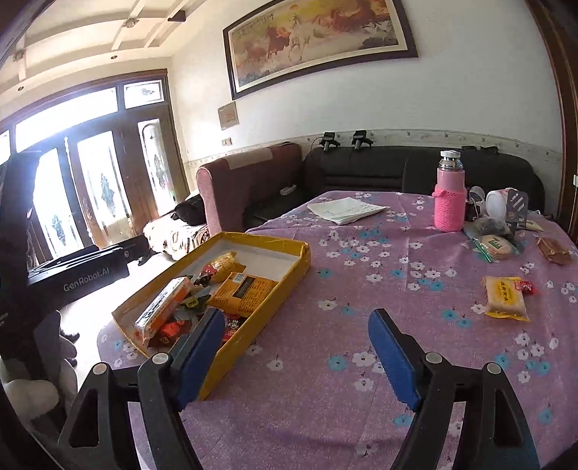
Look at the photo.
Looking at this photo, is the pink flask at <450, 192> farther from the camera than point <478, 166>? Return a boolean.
false
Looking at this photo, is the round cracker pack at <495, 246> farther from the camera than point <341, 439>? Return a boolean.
true
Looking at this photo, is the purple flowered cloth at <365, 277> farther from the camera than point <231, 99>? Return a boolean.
false
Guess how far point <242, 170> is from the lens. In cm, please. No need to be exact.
154 cm
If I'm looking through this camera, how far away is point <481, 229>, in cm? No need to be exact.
39 cm
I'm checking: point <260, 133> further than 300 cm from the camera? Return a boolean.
false
